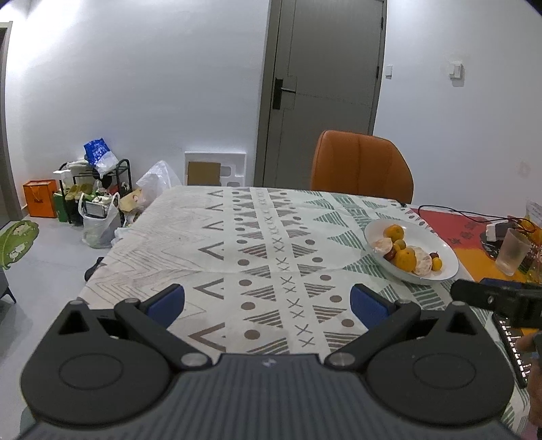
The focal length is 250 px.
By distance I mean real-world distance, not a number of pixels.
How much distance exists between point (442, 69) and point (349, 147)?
80.0 cm

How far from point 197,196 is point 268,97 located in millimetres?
1298

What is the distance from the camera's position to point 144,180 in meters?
1.561

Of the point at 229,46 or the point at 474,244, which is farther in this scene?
the point at 229,46

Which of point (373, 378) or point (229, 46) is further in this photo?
point (229, 46)

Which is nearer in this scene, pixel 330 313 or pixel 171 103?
pixel 330 313

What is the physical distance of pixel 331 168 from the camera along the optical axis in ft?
2.839

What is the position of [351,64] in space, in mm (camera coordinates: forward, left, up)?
(1490, -603, 1174)

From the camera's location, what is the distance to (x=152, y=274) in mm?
339

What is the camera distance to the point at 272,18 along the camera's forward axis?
1297 mm

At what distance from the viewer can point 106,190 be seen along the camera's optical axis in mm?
1580

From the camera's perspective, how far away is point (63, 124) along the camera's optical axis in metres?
1.442

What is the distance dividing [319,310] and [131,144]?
73.68 inches

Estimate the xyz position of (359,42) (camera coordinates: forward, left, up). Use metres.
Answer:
(1.402, -0.667, 1.356)

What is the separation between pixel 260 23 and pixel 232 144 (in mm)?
927

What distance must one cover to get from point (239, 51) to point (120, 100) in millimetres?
939

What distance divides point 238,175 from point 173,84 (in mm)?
836

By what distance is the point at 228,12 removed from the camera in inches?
49.16

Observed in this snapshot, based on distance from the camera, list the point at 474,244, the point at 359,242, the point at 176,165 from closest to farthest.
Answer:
the point at 359,242
the point at 474,244
the point at 176,165

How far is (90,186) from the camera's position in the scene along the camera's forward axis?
5.296ft

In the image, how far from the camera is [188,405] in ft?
0.136

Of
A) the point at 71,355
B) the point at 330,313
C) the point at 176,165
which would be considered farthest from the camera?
the point at 176,165

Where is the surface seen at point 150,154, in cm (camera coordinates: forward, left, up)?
(169.6, 88.8, 53.8)
